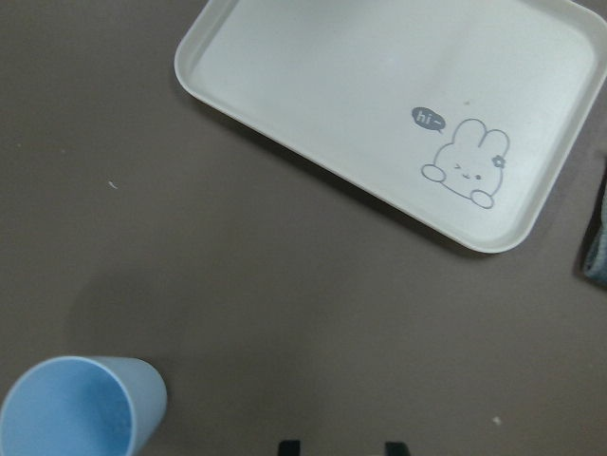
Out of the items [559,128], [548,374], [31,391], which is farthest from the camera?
[559,128]

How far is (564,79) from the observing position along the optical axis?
35.3 cm

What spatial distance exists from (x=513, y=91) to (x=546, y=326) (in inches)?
7.24

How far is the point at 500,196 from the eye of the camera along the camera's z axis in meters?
0.336

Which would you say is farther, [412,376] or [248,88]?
[248,88]

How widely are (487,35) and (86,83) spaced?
336 mm

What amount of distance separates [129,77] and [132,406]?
0.262 m

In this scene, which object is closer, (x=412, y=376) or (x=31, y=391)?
(x=31, y=391)

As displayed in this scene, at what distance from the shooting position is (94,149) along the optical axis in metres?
0.355

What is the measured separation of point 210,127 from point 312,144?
0.085 meters

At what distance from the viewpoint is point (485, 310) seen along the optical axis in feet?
1.058

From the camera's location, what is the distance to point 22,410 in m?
0.252

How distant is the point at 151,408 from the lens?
10.76 inches

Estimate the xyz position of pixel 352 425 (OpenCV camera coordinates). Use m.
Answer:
(0.034, 0.140, 0.311)

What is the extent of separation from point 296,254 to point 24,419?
19.9 centimetres

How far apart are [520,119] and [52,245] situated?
1.249 ft

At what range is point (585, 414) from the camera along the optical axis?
0.307 meters

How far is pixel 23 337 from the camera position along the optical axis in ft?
1.078

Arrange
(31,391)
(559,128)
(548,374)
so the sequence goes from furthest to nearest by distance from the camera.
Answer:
1. (559,128)
2. (548,374)
3. (31,391)

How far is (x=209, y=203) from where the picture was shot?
34.4cm

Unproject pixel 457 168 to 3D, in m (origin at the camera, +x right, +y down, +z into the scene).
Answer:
(0.119, -0.045, 0.341)

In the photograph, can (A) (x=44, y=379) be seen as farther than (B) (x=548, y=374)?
No

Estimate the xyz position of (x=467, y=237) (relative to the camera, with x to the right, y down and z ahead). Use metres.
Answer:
(0.122, 0.008, 0.330)
